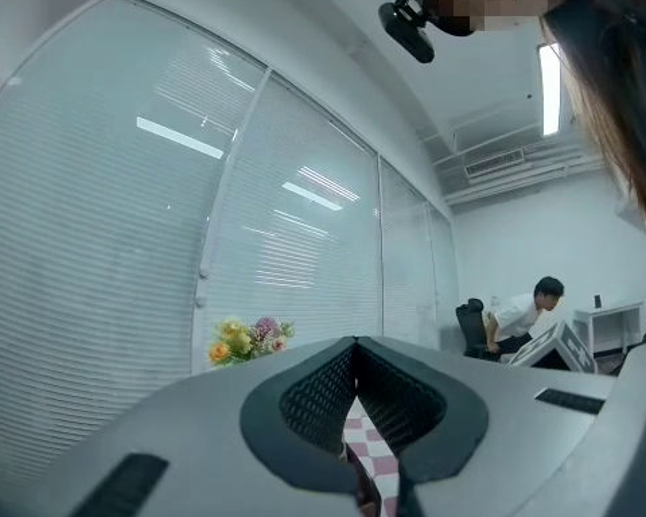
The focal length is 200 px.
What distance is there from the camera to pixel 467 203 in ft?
9.25

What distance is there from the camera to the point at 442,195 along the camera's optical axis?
2791mm

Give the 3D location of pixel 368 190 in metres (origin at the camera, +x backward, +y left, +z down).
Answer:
(-1.391, -0.321, -0.494)

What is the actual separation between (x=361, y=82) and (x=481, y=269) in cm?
298.0

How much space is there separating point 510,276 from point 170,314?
3.53m

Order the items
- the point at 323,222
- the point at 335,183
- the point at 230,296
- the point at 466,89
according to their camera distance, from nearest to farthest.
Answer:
the point at 230,296 < the point at 323,222 < the point at 335,183 < the point at 466,89

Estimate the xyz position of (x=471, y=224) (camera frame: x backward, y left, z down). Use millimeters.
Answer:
(-2726, -2393, -530)

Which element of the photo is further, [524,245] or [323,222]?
[524,245]

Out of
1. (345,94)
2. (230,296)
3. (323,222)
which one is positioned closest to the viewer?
(230,296)

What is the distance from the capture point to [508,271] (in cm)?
222.3

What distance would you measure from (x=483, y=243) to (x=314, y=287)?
117.18 inches

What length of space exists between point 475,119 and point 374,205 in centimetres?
221.3

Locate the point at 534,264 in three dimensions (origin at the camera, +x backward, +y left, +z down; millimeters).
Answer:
(-1943, -2918, 154)

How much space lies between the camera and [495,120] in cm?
180.2

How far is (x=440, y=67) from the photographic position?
4.627 feet

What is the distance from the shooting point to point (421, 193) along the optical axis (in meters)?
2.11

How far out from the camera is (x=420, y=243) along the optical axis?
1898 mm

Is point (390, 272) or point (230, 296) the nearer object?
point (230, 296)

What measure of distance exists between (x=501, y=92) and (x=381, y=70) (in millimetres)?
1544

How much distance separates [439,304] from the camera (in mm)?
2067

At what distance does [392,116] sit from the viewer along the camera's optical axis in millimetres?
1921

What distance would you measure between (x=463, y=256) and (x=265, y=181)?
3126 mm

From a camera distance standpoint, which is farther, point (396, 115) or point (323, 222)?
point (396, 115)
